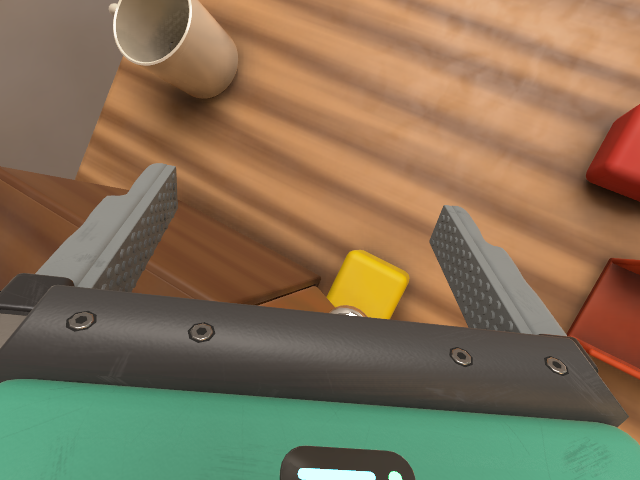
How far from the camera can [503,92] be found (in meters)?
0.358

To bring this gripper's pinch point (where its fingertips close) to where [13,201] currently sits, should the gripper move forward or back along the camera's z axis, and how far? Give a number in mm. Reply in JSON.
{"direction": "forward", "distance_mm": 91}

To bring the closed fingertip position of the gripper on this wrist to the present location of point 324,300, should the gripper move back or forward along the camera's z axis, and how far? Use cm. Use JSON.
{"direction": "forward", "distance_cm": 12.6}

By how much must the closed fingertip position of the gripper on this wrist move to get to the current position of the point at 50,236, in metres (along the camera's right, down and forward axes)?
(-0.169, 0.012, 0.082)

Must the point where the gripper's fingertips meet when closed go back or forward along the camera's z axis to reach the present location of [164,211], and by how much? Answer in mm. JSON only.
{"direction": "back", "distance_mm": 21}

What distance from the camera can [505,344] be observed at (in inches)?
3.21

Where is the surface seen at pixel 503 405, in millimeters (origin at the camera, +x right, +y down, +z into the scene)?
(33, 30, 69)

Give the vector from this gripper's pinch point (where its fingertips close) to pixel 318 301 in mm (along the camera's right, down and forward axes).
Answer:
(2, 59, 114)

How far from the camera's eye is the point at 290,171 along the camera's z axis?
41.5cm

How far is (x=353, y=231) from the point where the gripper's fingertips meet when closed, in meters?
0.234

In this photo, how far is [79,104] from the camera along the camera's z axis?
87.9 cm

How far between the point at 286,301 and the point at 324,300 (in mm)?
62

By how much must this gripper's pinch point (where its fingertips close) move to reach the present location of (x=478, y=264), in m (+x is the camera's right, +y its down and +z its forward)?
(0.058, 0.023, -0.033)

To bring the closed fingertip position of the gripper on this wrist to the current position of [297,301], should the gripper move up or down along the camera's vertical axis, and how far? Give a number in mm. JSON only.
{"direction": "down", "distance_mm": 54}

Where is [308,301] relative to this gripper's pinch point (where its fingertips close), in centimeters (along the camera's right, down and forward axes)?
(-0.4, 5.6, 9.9)

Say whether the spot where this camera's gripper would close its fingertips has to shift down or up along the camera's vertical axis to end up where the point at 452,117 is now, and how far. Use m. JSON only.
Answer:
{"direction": "up", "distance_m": 0.103}

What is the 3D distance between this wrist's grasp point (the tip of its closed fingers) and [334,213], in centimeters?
23.8

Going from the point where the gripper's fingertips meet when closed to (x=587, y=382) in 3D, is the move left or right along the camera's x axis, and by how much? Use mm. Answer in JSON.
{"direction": "right", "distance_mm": 57}

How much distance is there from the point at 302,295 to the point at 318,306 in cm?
1.6
